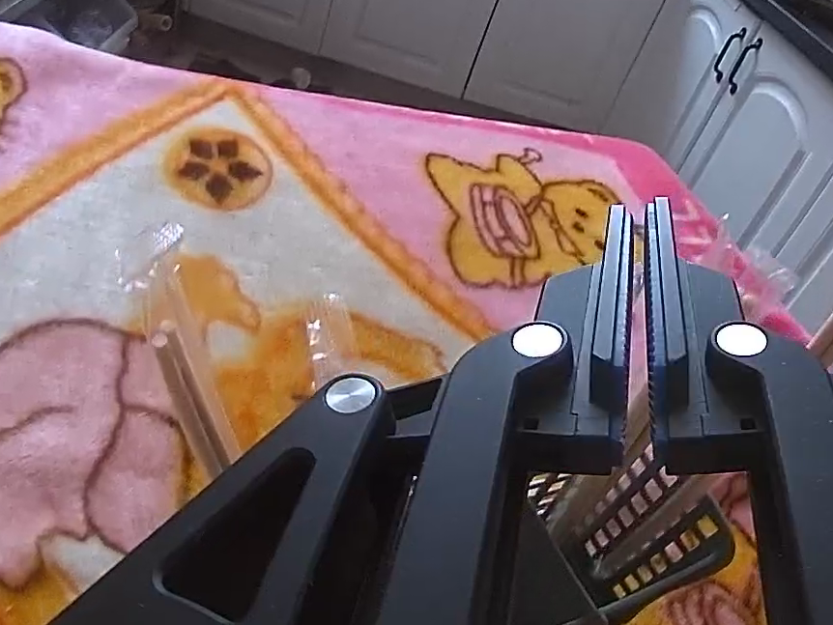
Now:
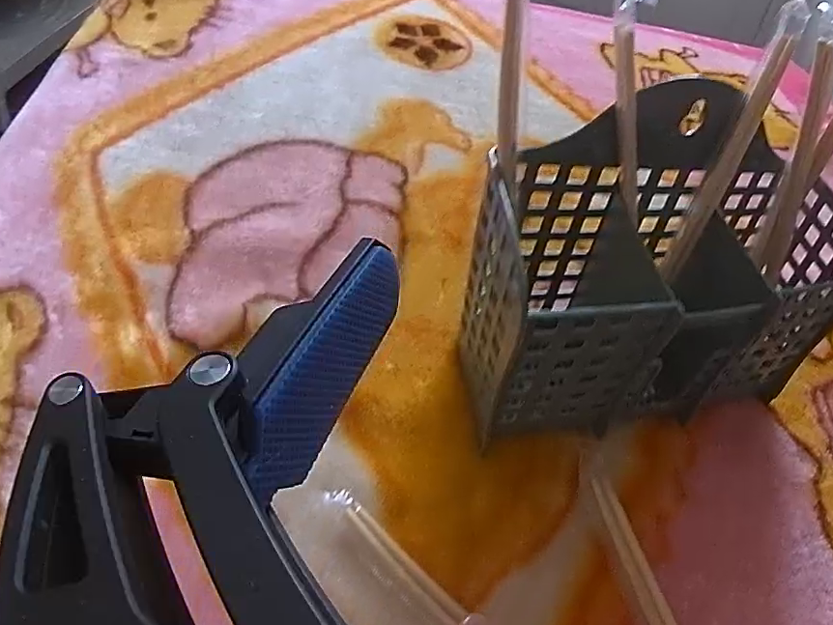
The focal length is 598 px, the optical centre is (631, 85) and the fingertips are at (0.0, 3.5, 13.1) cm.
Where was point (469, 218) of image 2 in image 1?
[255, 427]
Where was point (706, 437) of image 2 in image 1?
out of view
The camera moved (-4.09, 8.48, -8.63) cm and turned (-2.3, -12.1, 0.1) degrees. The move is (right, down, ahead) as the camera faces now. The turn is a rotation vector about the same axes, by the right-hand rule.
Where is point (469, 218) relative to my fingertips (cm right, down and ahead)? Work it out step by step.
Match in image 1: (255, 427)
Lens distortion: too large to triangulate
Estimated depth ≈ 35.3 cm
Right of the camera ≈ -10.0 cm
Down from the camera ≈ 8.2 cm
From the fingertips = (right, down, depth) - fingertips = (-10.0, 8.2, 35.3) - (0.0, 3.5, 13.1) = (-10.0, 4.7, 22.2) cm
Between the fingers? no
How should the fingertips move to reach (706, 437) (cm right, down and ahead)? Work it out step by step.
Match in image 1: out of view, so can't triangulate
Estimated depth ≈ 27.2 cm
Right of the camera ≈ 4.0 cm
Down from the camera ≈ 18.4 cm
From the fingertips = (right, down, depth) - fingertips = (4.0, 18.4, 27.2) - (0.0, 3.5, 13.1) = (4.0, 14.9, 14.1) cm
Between the fingers? no
